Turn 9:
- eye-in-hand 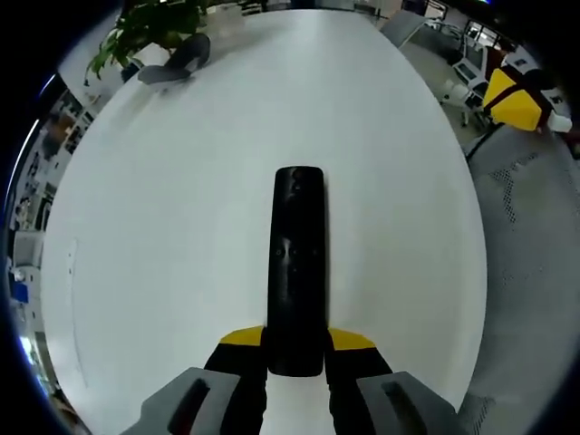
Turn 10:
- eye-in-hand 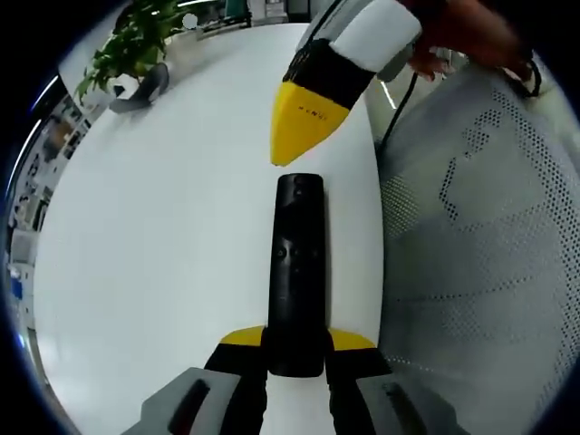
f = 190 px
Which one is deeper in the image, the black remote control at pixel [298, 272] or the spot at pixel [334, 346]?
The black remote control at pixel [298, 272].

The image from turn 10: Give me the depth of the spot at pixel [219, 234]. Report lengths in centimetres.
14.7cm.

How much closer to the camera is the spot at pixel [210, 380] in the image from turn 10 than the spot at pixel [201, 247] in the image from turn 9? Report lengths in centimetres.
9.1cm.

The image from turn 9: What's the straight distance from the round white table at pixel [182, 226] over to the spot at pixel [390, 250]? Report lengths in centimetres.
17.5cm.

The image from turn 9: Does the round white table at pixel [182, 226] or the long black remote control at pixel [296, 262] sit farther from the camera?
The round white table.

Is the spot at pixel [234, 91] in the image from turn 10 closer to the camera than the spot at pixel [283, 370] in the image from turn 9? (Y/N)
N.

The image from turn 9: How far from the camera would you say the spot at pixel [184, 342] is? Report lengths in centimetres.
11.9cm.

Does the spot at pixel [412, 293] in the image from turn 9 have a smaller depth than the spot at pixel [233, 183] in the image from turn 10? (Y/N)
Y.

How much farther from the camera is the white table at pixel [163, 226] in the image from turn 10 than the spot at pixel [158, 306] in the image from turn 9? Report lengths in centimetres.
2.4cm.

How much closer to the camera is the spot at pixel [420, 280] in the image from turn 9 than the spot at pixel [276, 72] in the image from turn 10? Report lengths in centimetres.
12.6cm.

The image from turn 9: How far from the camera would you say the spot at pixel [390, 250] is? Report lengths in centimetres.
13.4cm.

